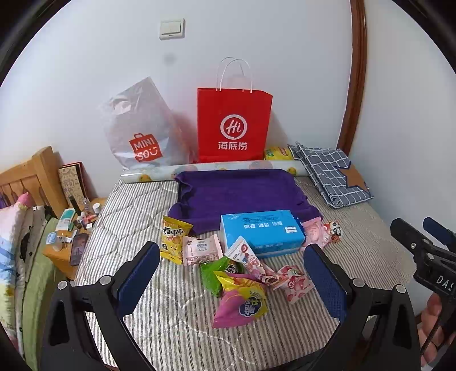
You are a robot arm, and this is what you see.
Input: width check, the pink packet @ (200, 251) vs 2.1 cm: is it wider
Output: Yes
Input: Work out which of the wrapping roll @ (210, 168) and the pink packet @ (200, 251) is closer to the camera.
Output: The pink packet, by the look of it.
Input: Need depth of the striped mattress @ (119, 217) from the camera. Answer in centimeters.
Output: About 39 cm from the camera.
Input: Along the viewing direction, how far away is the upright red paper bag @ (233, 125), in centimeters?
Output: Roughly 52 cm.
